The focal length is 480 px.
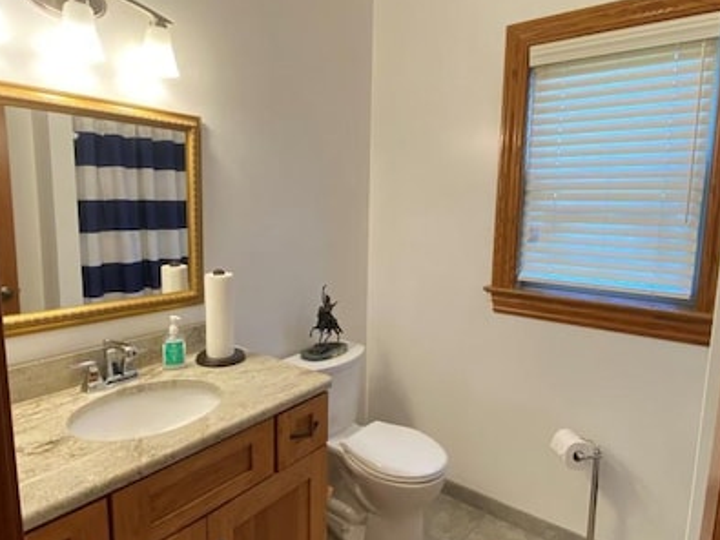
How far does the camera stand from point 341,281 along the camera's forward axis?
2.25 m

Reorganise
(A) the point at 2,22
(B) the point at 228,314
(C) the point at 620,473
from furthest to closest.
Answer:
(C) the point at 620,473, (B) the point at 228,314, (A) the point at 2,22

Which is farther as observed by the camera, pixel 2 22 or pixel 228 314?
pixel 228 314

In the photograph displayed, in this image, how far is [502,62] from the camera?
6.38 feet

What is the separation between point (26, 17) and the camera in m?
1.17

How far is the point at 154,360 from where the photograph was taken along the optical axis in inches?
59.8

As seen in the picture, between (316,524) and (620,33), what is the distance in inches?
75.0

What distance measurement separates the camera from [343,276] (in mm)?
2263

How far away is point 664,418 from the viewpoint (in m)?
1.77

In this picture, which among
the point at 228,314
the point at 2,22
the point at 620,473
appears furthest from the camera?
the point at 620,473

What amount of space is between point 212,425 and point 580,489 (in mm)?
1584

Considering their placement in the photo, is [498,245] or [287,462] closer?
[287,462]

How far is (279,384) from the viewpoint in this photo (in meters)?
1.37

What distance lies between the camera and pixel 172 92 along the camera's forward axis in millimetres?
1507

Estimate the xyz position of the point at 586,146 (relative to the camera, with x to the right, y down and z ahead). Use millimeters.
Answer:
(838, -462, 1845)

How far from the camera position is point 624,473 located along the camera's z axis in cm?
187

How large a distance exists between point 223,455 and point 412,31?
1888 mm

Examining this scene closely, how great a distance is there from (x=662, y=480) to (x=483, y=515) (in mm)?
755

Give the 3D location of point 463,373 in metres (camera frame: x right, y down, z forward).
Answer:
(0.46, 0.46, 2.19)

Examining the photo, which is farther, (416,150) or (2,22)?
(416,150)

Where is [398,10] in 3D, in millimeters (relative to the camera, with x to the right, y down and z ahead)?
(164, -1169, 2168)

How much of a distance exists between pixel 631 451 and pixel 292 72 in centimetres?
193

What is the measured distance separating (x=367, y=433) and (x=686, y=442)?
1.13m
